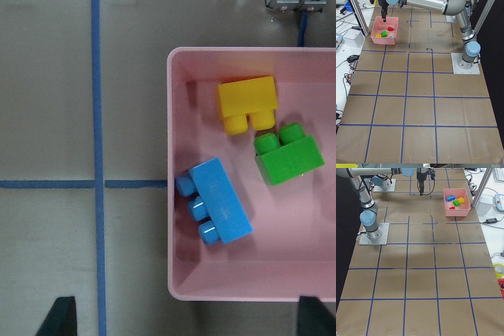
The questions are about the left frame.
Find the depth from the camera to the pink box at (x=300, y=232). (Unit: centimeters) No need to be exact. 45 centimeters or so.
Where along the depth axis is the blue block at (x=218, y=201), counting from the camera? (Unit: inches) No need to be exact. 16 inches.
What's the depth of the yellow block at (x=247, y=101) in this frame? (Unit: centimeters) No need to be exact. 41 centimeters, roughly.
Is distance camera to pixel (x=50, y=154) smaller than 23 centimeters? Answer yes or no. no
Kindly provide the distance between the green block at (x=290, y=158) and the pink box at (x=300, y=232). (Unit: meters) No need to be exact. Around 0.10 meters.
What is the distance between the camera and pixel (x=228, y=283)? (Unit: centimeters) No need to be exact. About 38 centimeters from the camera.
